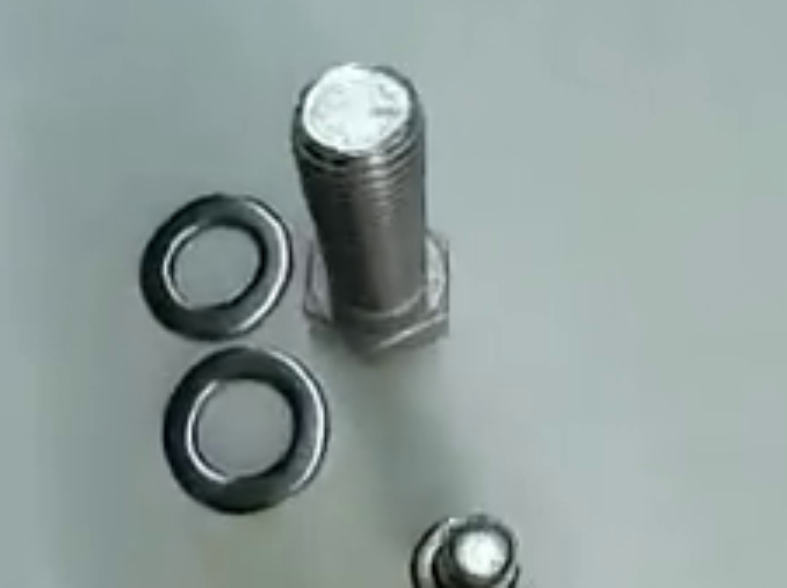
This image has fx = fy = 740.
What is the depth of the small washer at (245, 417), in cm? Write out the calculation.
True span ≈ 3.5 cm
Edges: (245, 346), (245, 513)
Span in pixels = 513 − 346 = 167 px
Depth = focal length × true span ÷ span in pixels = 740 × 3.5 ÷ 167 = 15.5 cm
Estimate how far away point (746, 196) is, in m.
0.170
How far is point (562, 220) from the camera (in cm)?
16.5
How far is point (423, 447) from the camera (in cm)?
14.8
